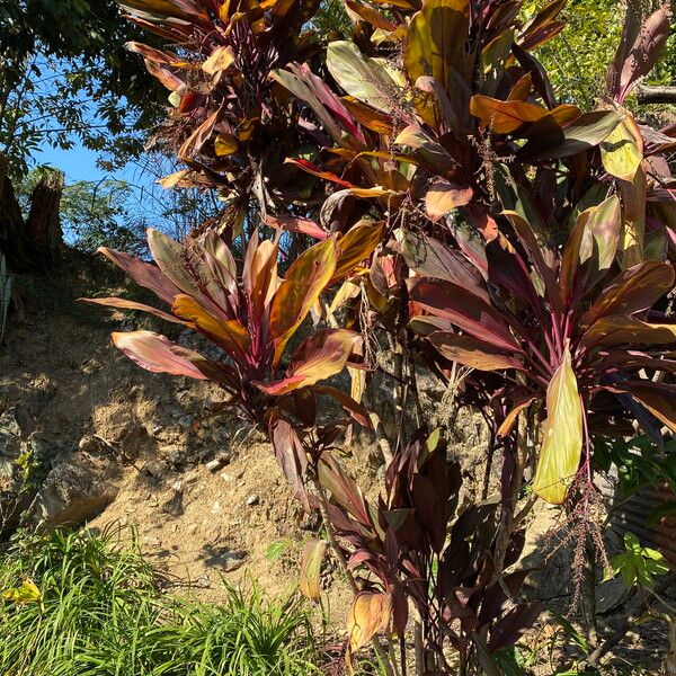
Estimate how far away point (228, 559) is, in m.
3.895
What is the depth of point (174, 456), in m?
4.645
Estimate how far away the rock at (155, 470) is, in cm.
459.4
